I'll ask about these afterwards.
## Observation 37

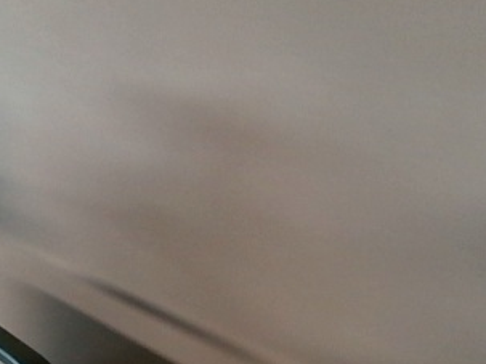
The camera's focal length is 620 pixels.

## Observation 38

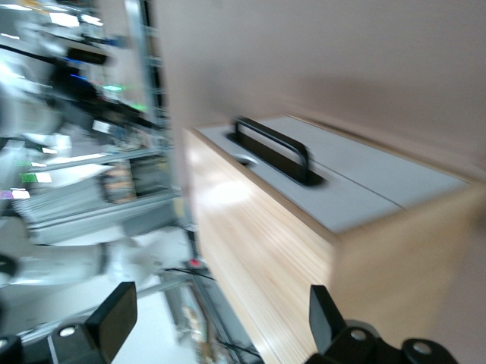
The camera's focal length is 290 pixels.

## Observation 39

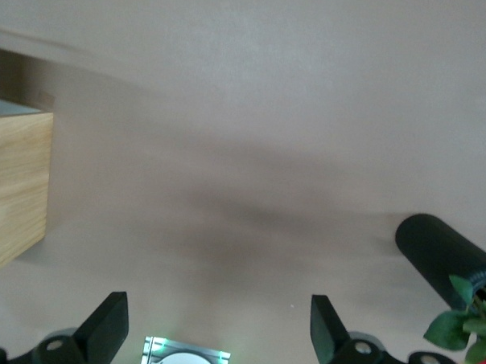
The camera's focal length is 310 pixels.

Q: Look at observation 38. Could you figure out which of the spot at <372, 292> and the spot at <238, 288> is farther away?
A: spot at <238, 288>
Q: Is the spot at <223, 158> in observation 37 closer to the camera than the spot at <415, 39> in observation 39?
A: yep
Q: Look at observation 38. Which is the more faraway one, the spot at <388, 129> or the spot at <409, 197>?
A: spot at <388, 129>
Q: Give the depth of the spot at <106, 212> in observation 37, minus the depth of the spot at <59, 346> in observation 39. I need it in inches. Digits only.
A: 13.9
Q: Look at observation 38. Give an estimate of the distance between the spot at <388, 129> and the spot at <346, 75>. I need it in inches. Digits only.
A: 4.1
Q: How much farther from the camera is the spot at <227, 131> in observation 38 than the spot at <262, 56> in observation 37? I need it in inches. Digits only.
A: 3.5
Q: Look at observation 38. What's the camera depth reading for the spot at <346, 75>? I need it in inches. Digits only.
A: 16.7
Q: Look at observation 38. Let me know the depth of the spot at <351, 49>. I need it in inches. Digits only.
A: 15.9
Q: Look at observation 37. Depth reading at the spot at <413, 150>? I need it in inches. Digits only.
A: 12.1
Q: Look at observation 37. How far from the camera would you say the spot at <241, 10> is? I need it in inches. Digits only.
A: 15.0
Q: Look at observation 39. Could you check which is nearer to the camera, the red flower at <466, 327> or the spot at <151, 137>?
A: red flower at <466, 327>
